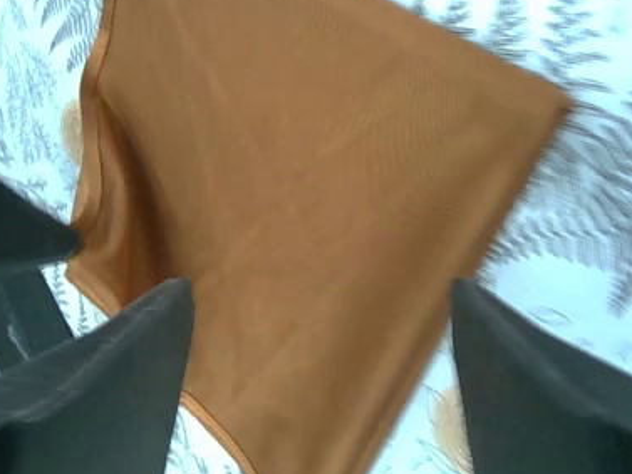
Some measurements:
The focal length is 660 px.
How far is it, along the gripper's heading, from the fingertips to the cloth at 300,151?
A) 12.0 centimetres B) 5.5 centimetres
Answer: A) 12.0 centimetres
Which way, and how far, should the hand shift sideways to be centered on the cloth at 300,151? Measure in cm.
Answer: left: 1.0 centimetres
